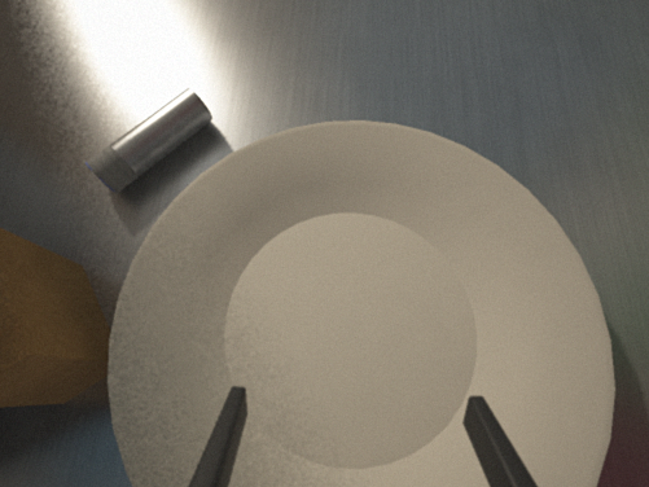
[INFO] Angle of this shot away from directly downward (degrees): 22
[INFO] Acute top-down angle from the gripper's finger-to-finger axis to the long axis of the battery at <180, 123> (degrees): 46
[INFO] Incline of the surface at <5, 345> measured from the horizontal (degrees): 0
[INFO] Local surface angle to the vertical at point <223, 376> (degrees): 69
